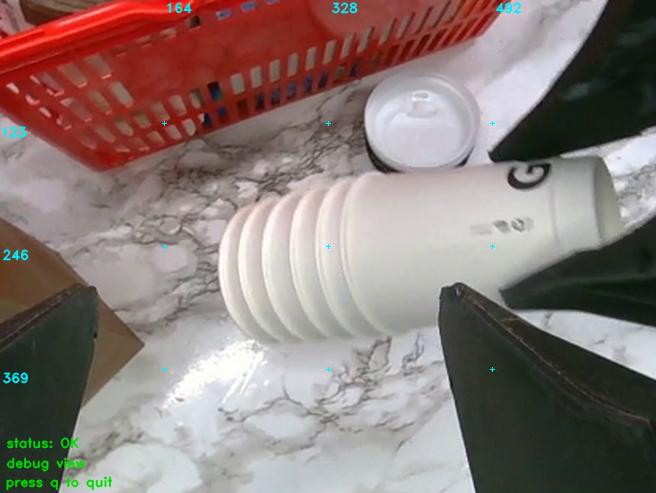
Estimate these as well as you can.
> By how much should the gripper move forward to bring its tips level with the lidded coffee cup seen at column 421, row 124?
~30.6 centimetres
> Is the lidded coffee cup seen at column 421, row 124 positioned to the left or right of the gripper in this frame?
Right
